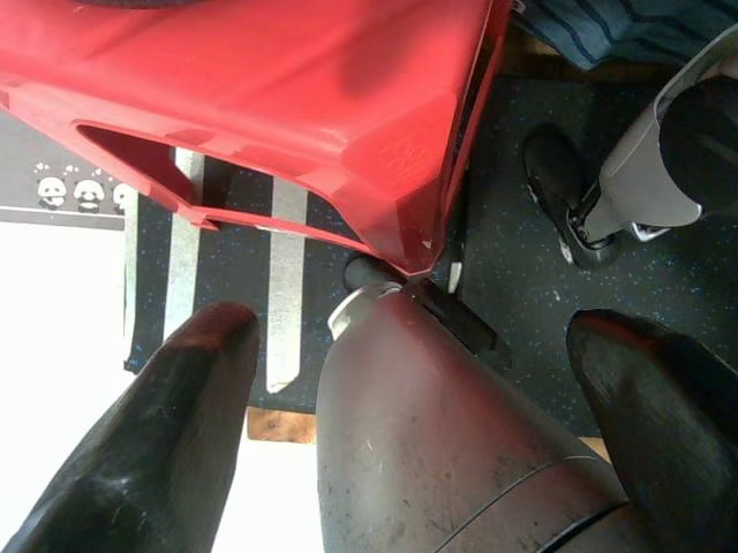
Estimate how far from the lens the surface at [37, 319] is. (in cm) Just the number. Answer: 71.5
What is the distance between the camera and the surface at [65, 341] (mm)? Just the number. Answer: 719
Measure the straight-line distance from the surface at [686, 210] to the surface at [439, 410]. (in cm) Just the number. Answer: 27.4
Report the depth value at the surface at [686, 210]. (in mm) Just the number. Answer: 313
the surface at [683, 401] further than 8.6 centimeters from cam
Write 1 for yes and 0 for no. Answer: 0
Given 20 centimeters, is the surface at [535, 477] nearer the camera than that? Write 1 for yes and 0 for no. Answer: 1
